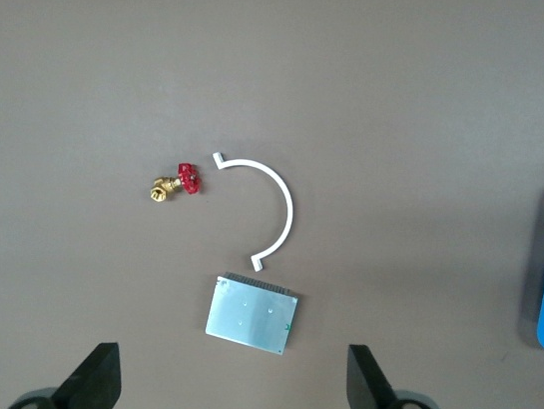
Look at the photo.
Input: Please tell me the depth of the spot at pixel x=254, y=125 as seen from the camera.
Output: 617 millimetres
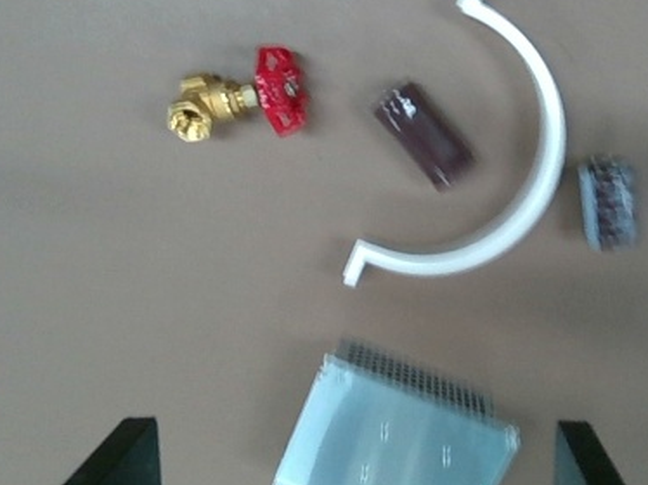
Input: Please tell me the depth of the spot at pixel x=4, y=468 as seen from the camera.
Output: 507 millimetres
